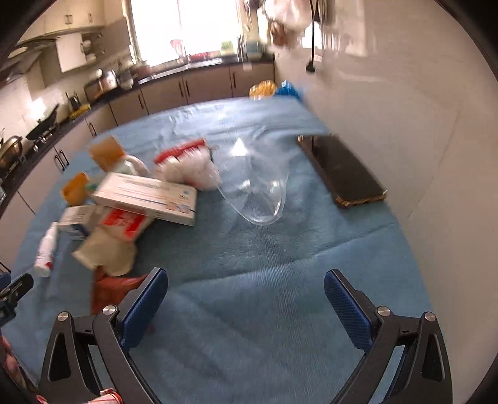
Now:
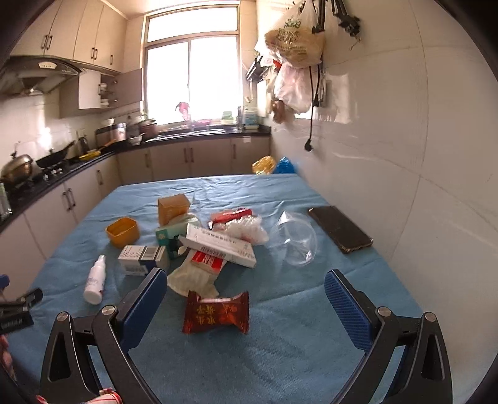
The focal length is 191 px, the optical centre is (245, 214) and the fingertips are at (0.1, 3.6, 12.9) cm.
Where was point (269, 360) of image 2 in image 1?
[179, 373]
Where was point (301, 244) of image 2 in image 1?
[270, 189]
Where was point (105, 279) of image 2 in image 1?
[55, 249]
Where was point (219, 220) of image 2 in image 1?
[159, 159]
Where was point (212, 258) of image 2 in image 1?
[133, 216]
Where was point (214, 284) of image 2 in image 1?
[139, 250]
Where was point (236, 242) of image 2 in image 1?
[171, 189]
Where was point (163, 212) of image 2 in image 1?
[98, 162]
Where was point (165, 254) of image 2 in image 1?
[95, 213]
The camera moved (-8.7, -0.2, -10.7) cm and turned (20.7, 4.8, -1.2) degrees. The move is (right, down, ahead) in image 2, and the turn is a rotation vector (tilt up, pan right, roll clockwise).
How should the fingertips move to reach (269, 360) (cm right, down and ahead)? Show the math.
Match in image 1: (179, 373)
Lens distortion: too large to triangulate
Depth by eye ≈ 15.5 cm
Right of the camera ≈ 2.5 cm
Down from the camera ≈ 15.2 cm
Offset = (right, down, depth) − fingertips = (2.5, 15.2, 15.5) − (0.1, 3.6, 12.9) = (2.4, 11.6, 2.6) cm
Would the fingertips close on that exact spot? no
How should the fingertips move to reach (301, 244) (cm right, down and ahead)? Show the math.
Match in image 1: (270, 189)
Lens distortion: small
Without the rotation = (270, 189) rotated by (-20.7, -4.8, 1.2) degrees = (254, 259)
Parallax in x = 254 − 301 = -47 px
Pixels from centre = 254 − 245 = 9 px
Depth = (focal length × move right − pixels from centre × move ahead) ÷ parallax = (191 × (-8.7) − 9 × (-10.7)) ÷ (-47) = (-1661.7 − (-96.3)) ÷ (-47) = -1565.4 ÷ (-47) = 33.3 cm
Right of the camera ≈ 10.1 cm
Down from the camera ≈ 5.4 cm
Offset = (right, down, depth) − fingertips = (10.1, 5.4, 33.3) − (0.1, 3.6, 12.9) = (10.0, 1.8, 20.4) cm
Would the fingertips close on that exact spot? no
